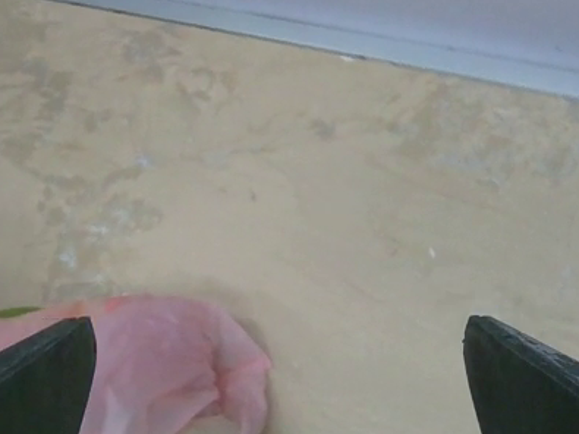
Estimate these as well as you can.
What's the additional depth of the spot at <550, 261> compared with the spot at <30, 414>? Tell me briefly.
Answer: 32.2 cm farther.
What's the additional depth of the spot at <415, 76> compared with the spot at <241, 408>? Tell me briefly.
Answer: 7.2 cm farther.
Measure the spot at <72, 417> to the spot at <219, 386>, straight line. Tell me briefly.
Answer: Close to 32.9 cm.
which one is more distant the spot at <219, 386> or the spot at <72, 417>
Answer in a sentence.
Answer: It would be the spot at <219, 386>.
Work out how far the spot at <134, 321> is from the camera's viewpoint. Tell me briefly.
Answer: Maybe 41.4 cm.
